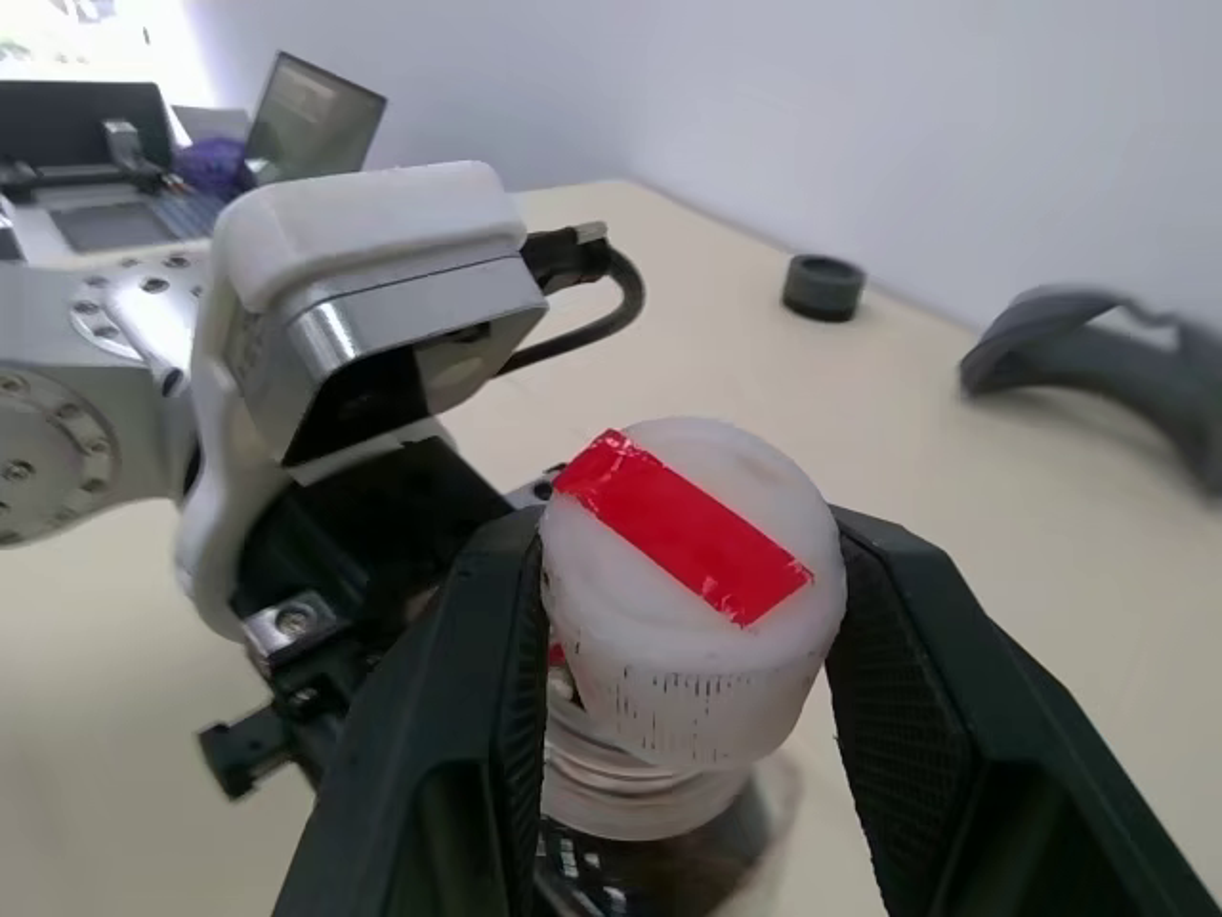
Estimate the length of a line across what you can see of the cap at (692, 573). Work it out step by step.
Physical size ≈ 4.0 cm
Endpoints: (688, 418), (699, 768)
Size in pixels = √((699 − 688)² + (768 − 418)²) = 350 px
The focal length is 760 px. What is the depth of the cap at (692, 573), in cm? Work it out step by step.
Distance = focal length × physical size ÷ size in pixels = 760 × 4.0 ÷ 350 = 8.7 cm
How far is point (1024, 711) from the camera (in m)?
0.062
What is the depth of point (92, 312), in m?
0.183
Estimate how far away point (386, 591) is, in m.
0.138
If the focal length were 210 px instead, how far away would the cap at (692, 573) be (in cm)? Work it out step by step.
Distance = focal length × physical size ÷ size in pixels = 210 × 4.0 ÷ 350 = 2.4 cm
